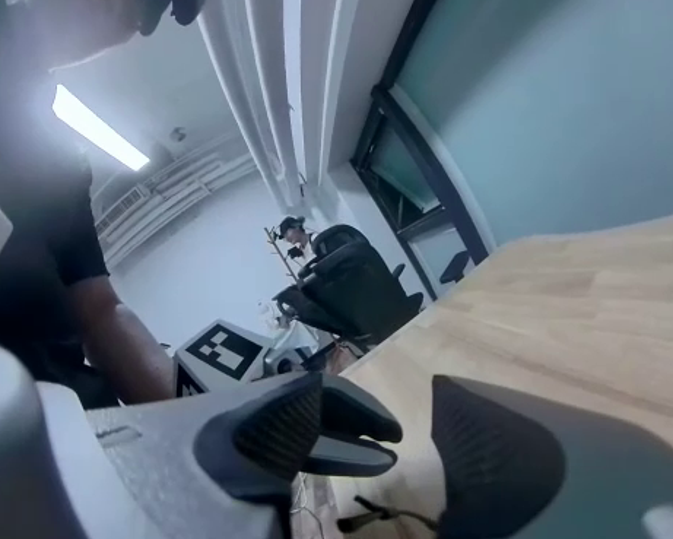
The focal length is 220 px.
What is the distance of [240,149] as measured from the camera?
2.661 metres

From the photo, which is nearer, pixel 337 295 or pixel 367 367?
pixel 367 367

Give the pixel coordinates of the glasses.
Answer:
(375, 513)

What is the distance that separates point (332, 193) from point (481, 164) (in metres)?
1.677

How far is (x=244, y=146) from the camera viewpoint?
2.664 m

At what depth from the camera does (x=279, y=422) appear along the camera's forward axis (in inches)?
2.83

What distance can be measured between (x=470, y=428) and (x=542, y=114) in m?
1.051

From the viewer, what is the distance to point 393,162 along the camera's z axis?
69.74 inches

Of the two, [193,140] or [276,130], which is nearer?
[276,130]

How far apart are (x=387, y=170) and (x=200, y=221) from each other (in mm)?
2582

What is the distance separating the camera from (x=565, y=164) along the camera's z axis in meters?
0.518

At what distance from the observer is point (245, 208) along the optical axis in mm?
2971

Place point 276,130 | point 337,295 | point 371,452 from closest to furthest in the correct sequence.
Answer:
point 371,452, point 337,295, point 276,130

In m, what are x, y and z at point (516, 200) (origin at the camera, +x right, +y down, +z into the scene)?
(0.872, -0.342, 0.839)

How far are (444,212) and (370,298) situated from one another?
101.5 cm

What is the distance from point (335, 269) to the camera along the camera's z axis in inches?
29.29

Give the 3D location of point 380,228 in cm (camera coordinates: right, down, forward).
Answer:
(43.7, -41.5, 216.9)

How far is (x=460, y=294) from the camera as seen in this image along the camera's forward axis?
0.535 meters
